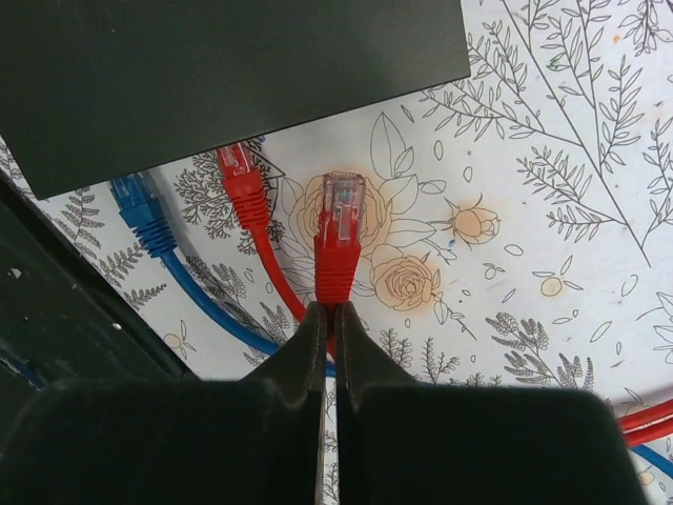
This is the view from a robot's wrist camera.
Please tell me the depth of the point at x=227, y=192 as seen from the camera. 16 cm
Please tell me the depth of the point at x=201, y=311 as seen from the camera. 19 cm
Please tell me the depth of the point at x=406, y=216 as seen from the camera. 17 cm
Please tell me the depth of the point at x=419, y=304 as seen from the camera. 19 cm
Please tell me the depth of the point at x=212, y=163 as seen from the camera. 17 cm
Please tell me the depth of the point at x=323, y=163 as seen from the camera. 17 cm
